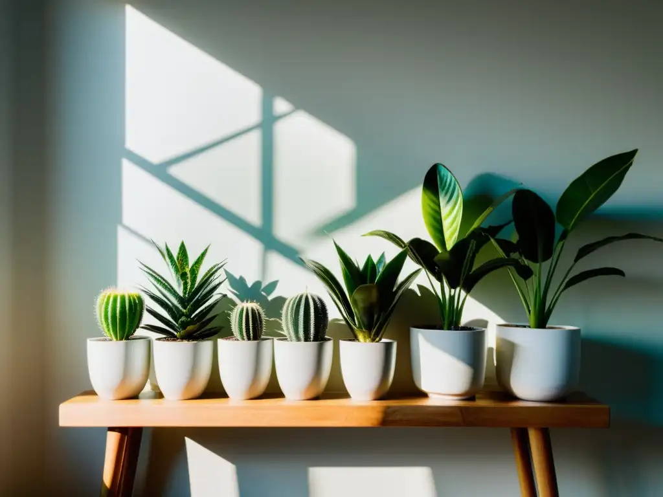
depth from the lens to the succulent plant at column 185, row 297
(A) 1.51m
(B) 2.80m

A

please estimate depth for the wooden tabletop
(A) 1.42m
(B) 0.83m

A

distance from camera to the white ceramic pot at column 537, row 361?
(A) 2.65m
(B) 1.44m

B

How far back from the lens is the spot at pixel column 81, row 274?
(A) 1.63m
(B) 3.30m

A

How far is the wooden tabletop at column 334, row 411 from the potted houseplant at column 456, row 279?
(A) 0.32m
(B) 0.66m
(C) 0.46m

A

